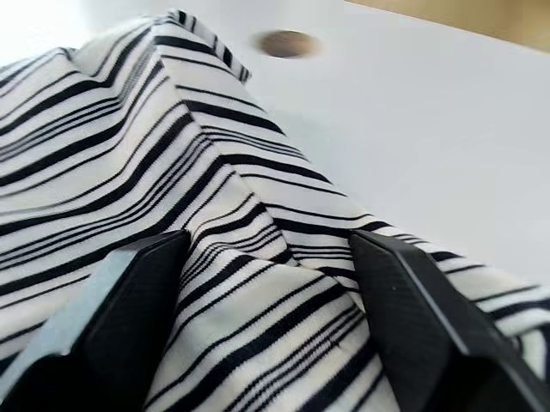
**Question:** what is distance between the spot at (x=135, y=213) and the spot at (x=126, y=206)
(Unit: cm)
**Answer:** 0.5

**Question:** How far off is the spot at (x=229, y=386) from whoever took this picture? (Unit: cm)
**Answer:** 7.0

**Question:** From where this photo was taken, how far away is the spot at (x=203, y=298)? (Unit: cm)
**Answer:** 8.4

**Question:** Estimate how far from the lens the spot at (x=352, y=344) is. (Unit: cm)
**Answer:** 7.9

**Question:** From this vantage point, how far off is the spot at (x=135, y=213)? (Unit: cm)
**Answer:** 10.4

